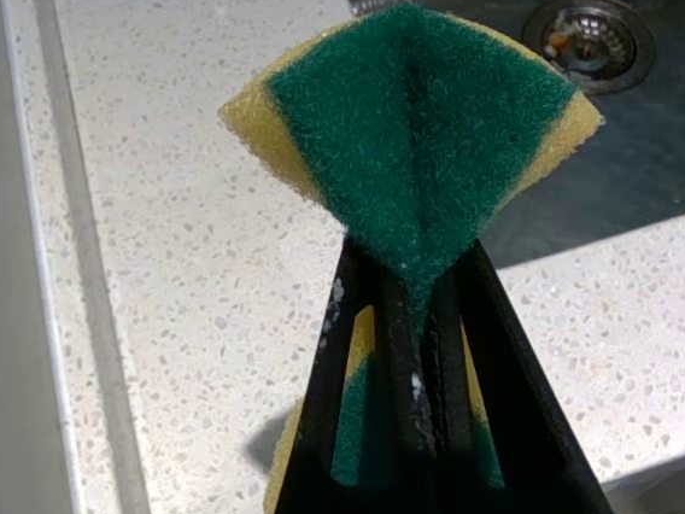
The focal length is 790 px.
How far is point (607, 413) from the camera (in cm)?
32.4
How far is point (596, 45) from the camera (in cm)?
70.3
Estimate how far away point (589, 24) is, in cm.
71.3
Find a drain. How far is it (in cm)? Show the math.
Location: (589, 34)
Opposite edges: (548, 1), (643, 79)
Size in pixels = sqrt((643 - 548)^2 + (79 - 1)^2) = 123 px
True size ≈ 11.6 cm
Depth = focal length * true size / size in pixels = 790 * 11.6 / 123 = 74.5 cm
